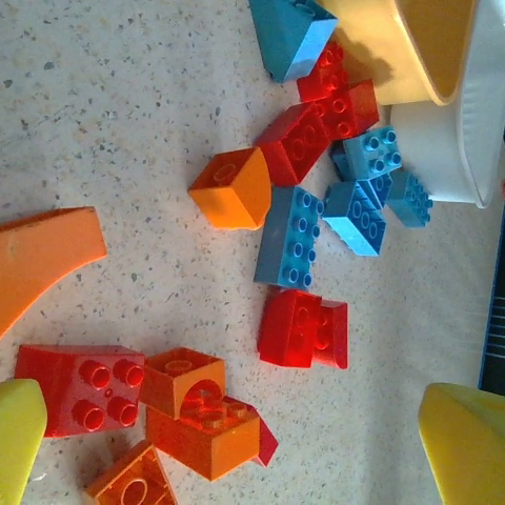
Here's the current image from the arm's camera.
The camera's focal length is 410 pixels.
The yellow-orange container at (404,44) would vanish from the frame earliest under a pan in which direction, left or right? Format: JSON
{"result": "left"}
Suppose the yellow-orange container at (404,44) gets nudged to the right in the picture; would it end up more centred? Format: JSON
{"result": "no"}
